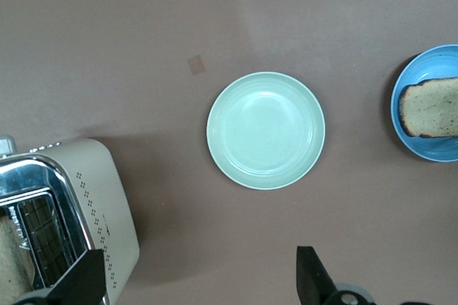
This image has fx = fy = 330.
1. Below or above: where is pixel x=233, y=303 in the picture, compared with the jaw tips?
below
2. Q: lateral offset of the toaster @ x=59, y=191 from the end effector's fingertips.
18.8 cm left
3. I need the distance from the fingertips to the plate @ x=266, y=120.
41.1 cm
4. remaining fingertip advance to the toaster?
22.2 cm
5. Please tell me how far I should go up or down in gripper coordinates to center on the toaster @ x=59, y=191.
2.9 cm down
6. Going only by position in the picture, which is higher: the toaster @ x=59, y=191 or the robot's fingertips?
the toaster @ x=59, y=191
